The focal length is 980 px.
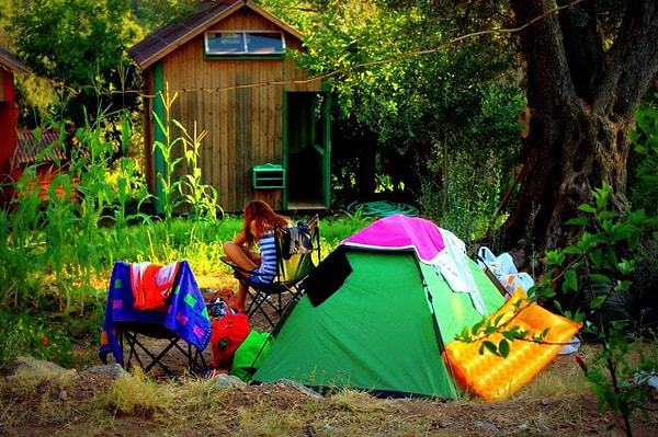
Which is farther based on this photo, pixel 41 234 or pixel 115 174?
pixel 115 174

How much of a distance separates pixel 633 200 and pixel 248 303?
13.2 feet

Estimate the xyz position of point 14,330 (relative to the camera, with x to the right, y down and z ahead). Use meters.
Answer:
(-2.43, 0.87, 7.58)

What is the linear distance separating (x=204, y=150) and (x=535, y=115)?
6.14 m

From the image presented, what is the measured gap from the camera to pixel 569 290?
28.7 ft

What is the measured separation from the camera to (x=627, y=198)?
10227 millimetres

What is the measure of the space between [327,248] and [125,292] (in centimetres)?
466

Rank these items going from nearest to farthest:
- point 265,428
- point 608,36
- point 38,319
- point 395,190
point 265,428 → point 38,319 → point 608,36 → point 395,190

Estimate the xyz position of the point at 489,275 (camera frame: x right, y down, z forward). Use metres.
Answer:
(1.40, 0.50, 8.52)

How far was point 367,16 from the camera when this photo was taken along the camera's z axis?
1427cm

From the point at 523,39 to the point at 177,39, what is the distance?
596cm

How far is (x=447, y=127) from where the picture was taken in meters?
11.5

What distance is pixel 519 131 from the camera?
11391mm

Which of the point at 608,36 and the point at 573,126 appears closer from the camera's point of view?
the point at 573,126

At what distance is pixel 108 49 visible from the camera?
16562mm

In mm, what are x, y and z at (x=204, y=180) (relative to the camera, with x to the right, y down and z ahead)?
(-1849, -570, 14539)

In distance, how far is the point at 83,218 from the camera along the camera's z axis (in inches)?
353

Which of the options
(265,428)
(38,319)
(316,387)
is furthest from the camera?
(38,319)

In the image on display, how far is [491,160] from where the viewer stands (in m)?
11.6

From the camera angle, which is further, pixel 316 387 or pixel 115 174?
pixel 115 174

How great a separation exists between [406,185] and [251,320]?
282 inches

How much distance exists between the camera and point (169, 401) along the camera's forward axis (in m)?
5.39

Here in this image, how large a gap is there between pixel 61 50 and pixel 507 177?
804 cm
